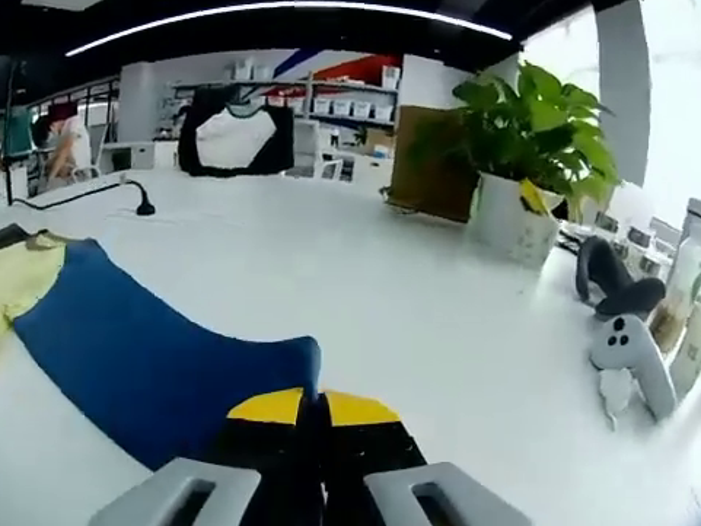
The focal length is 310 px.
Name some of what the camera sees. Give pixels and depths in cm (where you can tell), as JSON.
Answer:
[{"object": "white controller", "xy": [630, 363]}, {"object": "potted plant", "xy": [525, 156], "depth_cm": 42.3}]

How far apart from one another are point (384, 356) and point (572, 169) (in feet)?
1.481

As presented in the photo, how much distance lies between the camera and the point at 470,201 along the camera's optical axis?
0.663 meters

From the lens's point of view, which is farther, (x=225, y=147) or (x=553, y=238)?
(x=225, y=147)

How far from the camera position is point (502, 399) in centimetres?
18.7

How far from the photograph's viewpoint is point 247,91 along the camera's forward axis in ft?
14.988

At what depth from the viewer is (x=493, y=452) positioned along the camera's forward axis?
145 mm

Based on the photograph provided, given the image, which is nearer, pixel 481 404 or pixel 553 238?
pixel 481 404

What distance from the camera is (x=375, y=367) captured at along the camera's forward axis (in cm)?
21.2

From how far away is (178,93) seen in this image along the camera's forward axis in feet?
14.718

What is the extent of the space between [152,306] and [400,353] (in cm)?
20.9

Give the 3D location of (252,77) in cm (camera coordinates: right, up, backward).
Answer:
(-163.2, 325.4, -448.4)

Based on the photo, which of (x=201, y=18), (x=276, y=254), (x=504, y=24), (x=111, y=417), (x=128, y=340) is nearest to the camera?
(x=111, y=417)

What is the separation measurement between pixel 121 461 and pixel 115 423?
0.026 meters

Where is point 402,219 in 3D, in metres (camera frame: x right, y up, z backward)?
(0.110, 0.090, -0.630)

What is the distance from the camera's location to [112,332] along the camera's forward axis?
0.178 m

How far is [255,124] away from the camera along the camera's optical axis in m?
1.031

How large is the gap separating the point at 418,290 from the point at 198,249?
273 mm
